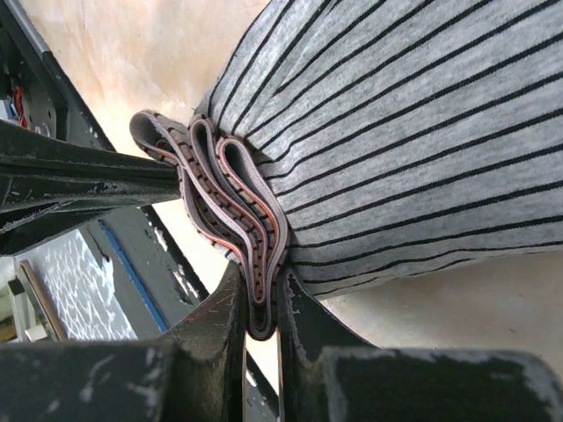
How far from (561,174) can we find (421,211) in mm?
32

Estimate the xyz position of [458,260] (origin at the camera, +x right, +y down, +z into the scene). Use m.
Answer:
(0.047, 0.013, 0.100)

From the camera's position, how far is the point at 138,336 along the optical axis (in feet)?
0.967

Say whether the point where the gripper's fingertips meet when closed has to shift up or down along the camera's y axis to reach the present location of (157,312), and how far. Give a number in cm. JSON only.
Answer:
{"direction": "down", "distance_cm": 5.0}

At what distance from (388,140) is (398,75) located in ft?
0.055

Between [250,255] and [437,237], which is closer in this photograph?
[437,237]

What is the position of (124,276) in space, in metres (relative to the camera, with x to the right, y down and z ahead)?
(-0.115, 0.048, 0.277)

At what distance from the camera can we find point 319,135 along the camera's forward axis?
0.378ft

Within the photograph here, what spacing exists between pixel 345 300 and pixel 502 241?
6.0 cm

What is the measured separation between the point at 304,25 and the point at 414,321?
9.4cm

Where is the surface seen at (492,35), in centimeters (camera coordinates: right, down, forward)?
(4.5, -3.8, 8.2)

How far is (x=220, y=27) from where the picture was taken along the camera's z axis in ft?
0.461

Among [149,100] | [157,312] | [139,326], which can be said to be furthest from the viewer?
[139,326]

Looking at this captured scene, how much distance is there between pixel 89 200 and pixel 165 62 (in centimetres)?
7.7

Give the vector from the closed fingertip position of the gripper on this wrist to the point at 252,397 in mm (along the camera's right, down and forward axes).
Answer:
(-10, 80, 56)

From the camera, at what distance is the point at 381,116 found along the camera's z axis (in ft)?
0.336

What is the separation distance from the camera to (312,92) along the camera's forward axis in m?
0.113

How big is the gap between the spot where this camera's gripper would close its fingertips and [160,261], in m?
0.115

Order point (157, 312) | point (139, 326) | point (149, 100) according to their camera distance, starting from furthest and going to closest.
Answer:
point (139, 326), point (157, 312), point (149, 100)

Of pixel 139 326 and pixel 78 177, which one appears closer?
pixel 78 177

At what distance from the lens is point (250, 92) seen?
4.99 inches

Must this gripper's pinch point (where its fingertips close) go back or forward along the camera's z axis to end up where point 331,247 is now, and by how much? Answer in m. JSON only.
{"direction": "back", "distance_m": 0.027}

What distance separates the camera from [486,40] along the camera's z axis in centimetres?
8.2

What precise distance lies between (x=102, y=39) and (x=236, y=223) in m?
0.154

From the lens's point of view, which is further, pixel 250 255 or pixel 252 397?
pixel 252 397

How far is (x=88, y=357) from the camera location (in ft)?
0.107

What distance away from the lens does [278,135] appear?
12.5cm
